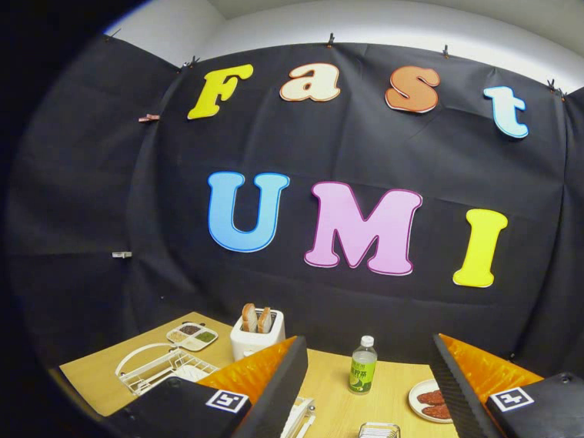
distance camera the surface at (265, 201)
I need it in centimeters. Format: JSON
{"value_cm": 87.3}
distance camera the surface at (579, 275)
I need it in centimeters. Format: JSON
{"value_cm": 40.3}
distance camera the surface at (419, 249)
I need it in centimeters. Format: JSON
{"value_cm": 71.4}
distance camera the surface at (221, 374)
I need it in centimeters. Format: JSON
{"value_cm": 9.2}
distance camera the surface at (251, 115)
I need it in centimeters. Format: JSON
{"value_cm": 91.4}
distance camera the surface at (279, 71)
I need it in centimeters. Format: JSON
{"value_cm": 89.2}
